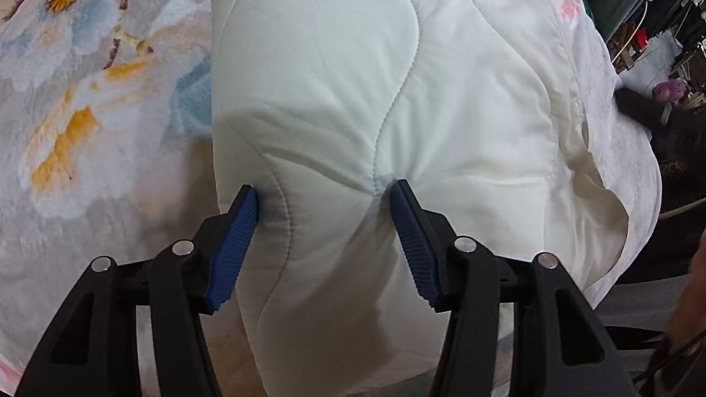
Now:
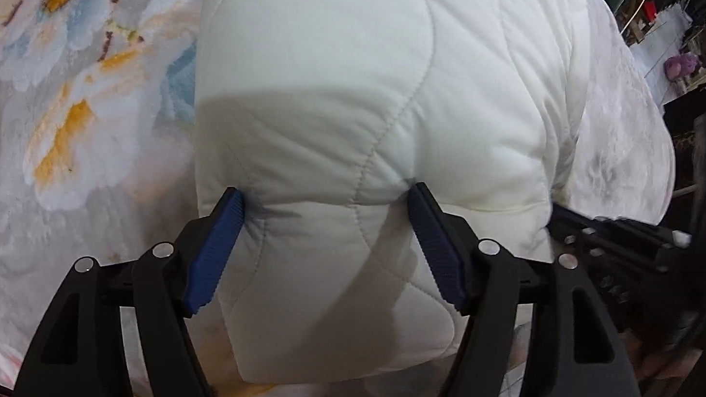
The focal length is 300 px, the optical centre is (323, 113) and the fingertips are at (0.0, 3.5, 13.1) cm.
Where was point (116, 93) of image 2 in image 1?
[123, 103]
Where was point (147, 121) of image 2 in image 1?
[156, 134]
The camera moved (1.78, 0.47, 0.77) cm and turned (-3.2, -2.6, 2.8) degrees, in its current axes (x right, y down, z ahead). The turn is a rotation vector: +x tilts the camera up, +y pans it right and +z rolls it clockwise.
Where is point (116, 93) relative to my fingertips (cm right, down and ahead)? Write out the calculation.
In image 1: (123, 103)
Lens distortion: too large to triangulate
Estimated depth ≈ 21.7 cm
Right of the camera ≈ -18.2 cm
Down from the camera ≈ -1.8 cm
Offset = (right, down, depth) - fingertips = (-18.2, -1.8, 21.7) - (0.0, 3.5, 13.1) = (-18.2, -5.3, 8.6) cm
Would the fingertips close on that exact spot? no
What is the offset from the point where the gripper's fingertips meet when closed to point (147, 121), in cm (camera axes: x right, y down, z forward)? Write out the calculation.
In image 1: (156, 134)
Lens distortion: too large to triangulate
Estimated depth ≈ 21.2 cm
Right of the camera ≈ -14.2 cm
Down from the camera ≈ 0.6 cm
Offset = (right, down, depth) - fingertips = (-14.2, 0.6, 21.2) - (0.0, 3.5, 13.1) = (-14.2, -2.9, 8.1) cm
Would the fingertips close on that exact spot? no
